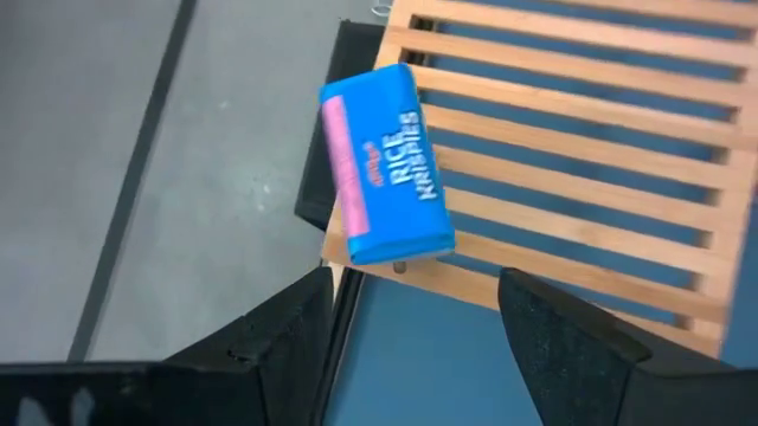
1. In the gripper's own frame, what is the left/right and up/down move toward the blue cereal box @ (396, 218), in millimeters?
left by 5 mm / up by 1 mm
2. Measured only along the gripper's pointing direction, how far away from the fingertips is the blue cereal box?
Options: 167 mm | 299 mm | 52 mm | 93 mm
52 mm
